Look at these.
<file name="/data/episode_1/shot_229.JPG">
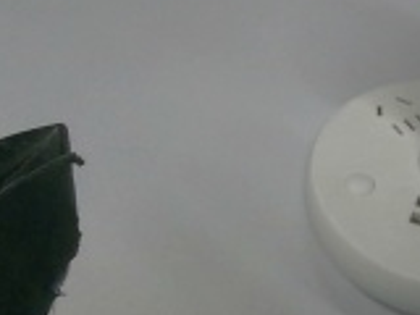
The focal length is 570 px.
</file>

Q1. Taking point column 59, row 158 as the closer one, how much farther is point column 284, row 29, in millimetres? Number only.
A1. 275

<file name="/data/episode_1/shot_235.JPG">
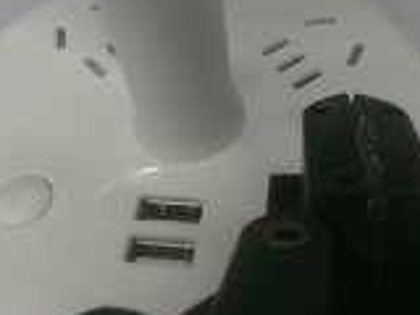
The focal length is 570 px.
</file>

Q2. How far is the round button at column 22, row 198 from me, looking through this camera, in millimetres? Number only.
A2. 124

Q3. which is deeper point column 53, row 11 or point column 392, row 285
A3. point column 53, row 11

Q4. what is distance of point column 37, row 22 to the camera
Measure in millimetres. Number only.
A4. 151

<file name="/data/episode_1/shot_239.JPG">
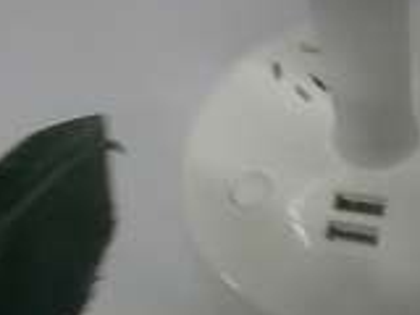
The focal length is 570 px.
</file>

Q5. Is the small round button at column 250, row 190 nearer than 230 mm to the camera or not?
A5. Yes.

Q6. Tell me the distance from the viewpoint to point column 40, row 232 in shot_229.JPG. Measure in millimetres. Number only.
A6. 81

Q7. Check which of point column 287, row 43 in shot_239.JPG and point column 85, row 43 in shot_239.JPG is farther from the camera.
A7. point column 85, row 43 in shot_239.JPG

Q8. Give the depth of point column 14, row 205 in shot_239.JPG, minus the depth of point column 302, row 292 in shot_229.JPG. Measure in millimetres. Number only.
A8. -164

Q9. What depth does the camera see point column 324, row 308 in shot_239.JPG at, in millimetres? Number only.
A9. 133

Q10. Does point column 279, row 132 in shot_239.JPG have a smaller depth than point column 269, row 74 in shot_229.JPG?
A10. Yes.

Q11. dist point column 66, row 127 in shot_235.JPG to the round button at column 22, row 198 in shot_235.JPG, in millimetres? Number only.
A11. 18

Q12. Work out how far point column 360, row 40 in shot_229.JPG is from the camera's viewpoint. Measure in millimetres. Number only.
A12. 342

